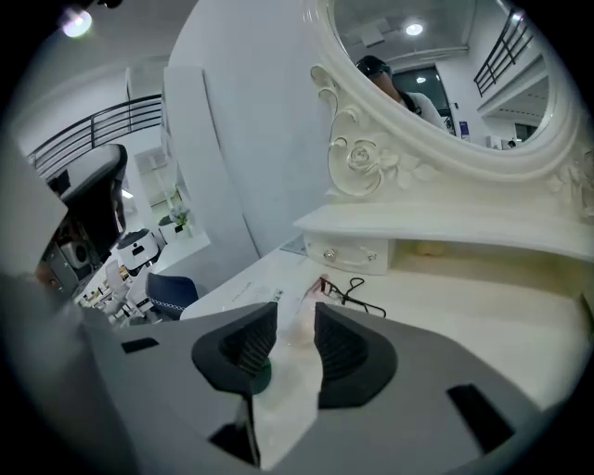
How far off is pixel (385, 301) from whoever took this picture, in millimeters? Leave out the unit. 162
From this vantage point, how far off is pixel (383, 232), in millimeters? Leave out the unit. 172
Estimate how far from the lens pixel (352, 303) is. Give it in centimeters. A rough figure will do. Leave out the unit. 18
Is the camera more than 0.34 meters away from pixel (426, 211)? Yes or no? No.
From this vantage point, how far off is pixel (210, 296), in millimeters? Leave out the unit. 272
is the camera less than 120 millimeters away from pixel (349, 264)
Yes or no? No.
